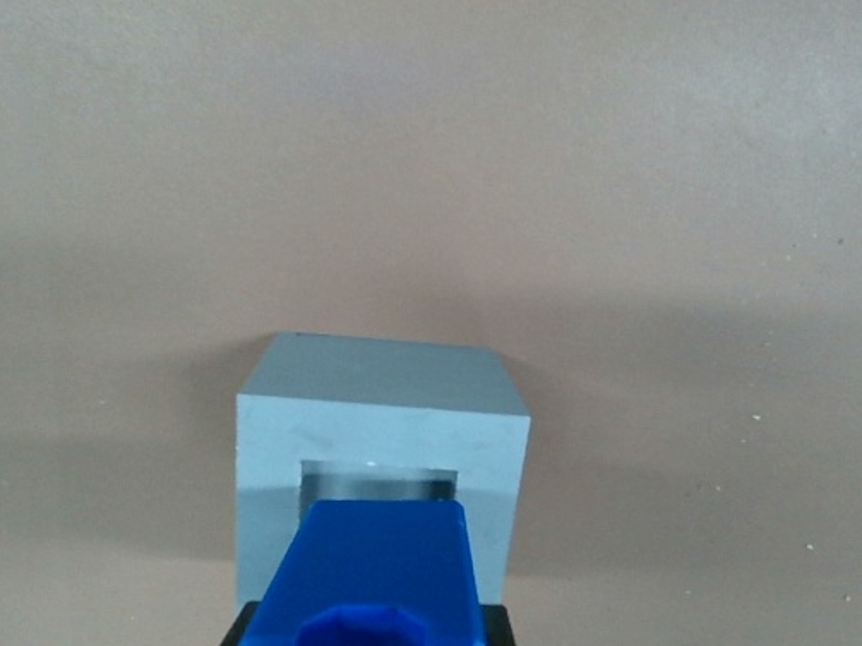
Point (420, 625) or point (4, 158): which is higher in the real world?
Point (420, 625)

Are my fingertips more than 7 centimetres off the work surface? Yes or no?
Yes

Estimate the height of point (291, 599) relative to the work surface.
15.1 centimetres

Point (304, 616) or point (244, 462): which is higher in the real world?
Point (304, 616)

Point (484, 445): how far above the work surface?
7.8 centimetres

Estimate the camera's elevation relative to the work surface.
26.8 centimetres

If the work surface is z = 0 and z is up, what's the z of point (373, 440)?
7.8 centimetres

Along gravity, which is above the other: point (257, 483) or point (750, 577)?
Point (257, 483)

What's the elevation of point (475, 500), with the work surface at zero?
7.8 centimetres

